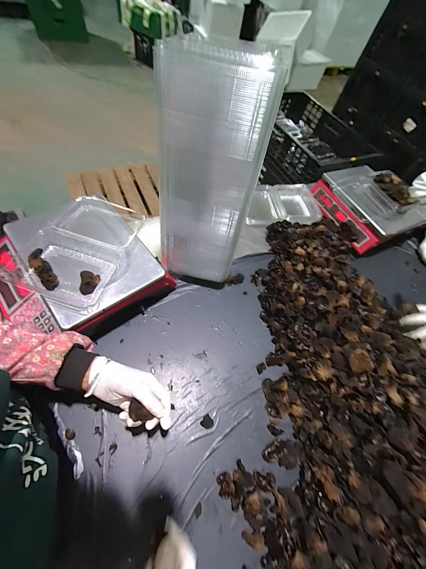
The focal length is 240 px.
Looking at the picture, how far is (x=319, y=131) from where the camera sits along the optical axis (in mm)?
1248

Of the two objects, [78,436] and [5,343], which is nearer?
[5,343]

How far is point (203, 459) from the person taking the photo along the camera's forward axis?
1.462 ft

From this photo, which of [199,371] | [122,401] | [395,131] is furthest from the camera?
[395,131]

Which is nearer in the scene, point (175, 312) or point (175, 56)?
point (175, 56)

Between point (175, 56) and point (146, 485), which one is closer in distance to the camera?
point (175, 56)

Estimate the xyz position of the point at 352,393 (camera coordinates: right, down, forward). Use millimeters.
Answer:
(278, 217, 475)

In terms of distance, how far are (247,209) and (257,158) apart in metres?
0.094

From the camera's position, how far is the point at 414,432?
40.0cm

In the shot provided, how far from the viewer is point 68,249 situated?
20.02 inches

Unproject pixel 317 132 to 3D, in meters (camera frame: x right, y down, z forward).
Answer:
(0.546, -0.795, 1.249)

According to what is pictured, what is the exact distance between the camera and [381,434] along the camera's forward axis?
1.352 feet

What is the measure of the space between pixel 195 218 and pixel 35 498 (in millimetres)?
452

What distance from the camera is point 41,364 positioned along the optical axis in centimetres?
34.6

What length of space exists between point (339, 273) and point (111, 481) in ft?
2.151

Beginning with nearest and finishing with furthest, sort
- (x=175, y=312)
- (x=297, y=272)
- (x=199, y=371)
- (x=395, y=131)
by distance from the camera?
(x=199, y=371)
(x=175, y=312)
(x=297, y=272)
(x=395, y=131)

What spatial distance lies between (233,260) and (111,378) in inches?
17.22

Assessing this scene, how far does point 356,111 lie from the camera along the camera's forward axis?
5.255ft

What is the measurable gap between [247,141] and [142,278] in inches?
12.62

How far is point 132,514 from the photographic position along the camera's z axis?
39.0 centimetres

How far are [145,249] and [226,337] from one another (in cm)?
28.3

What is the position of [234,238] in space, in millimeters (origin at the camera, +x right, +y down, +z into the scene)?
(45, -97, 501)

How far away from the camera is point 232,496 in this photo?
0.410m
